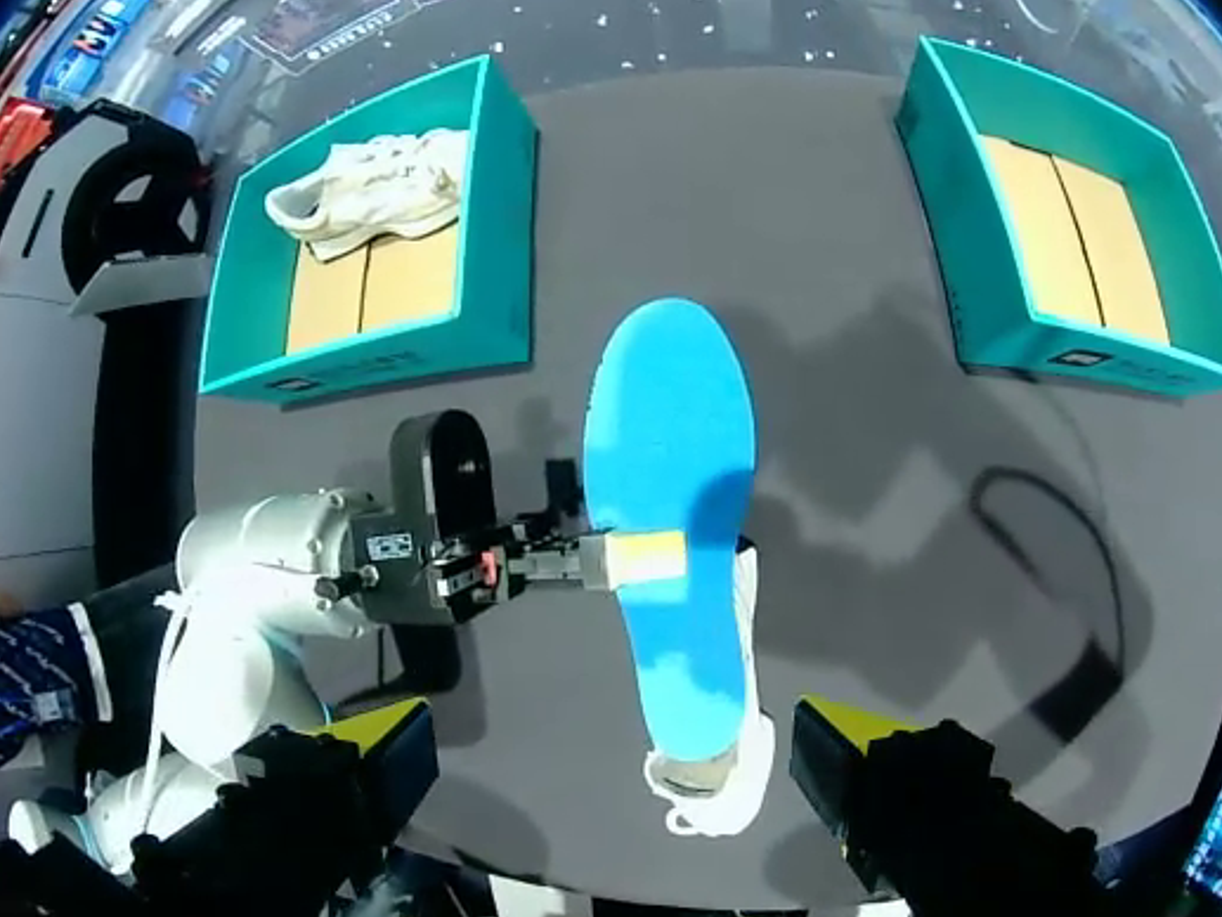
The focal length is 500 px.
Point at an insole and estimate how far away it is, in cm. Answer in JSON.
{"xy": [667, 438], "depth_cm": 24.7}
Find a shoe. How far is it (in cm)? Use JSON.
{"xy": [391, 185], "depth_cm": 39.0}
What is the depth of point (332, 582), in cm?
21.9
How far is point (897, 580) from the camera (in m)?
0.40
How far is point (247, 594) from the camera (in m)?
0.25
